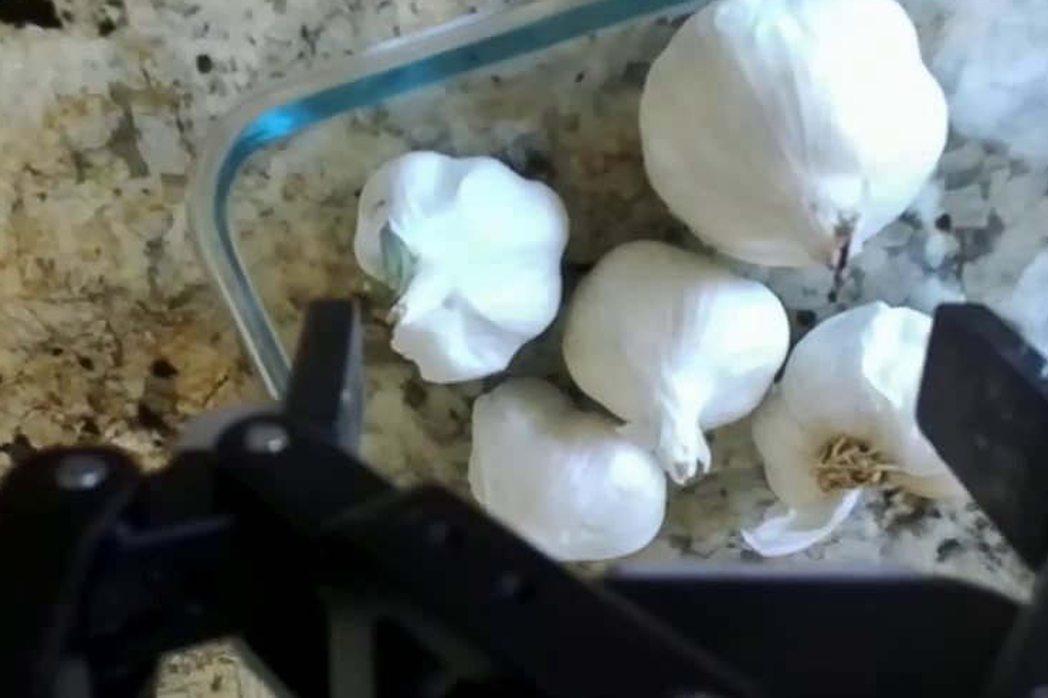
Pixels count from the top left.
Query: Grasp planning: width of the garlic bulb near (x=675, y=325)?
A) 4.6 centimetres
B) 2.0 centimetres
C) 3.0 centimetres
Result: A
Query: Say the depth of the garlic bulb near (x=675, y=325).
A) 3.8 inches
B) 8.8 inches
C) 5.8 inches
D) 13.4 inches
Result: B
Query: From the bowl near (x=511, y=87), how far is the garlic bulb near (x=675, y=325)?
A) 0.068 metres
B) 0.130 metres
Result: A
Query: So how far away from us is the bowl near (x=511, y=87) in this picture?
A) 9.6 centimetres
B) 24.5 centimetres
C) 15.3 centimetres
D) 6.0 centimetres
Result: B
